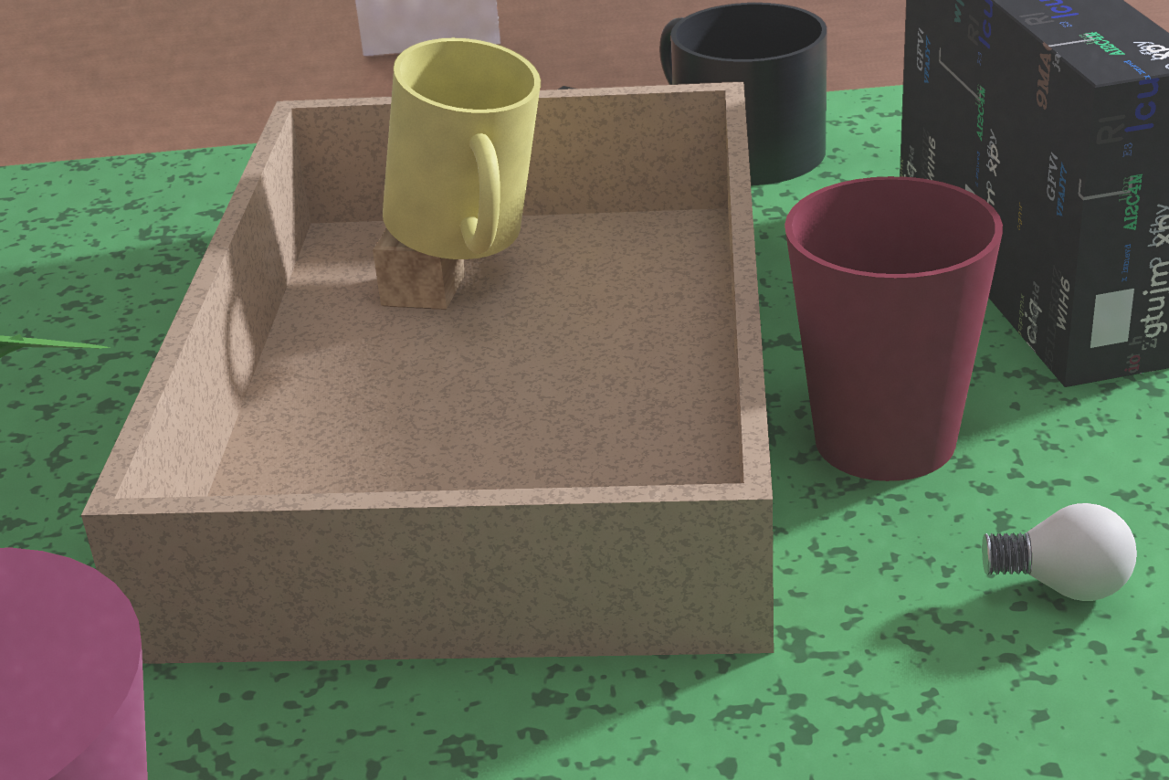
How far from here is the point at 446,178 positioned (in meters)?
0.860

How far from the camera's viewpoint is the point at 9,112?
2.934m

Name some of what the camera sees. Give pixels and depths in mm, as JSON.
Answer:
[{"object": "mug", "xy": [767, 83], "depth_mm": 983}]

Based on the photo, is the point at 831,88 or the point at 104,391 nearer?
the point at 104,391

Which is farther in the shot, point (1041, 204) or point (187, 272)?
point (187, 272)

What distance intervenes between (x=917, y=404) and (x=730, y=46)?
389mm

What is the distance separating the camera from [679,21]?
1032mm

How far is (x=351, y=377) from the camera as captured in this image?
865mm

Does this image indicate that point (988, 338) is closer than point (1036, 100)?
No

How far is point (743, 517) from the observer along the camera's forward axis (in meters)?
0.646

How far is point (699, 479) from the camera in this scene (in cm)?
77.5

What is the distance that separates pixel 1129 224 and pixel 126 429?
1.456 ft

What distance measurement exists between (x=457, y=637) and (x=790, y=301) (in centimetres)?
30.5

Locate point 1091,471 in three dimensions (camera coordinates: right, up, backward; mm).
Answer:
(222, -36, -766)

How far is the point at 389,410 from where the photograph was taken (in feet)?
2.748

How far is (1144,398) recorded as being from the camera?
81.0 cm

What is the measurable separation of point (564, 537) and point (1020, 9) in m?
0.351

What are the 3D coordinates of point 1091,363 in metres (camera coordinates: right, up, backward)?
(0.237, 0.012, -0.817)
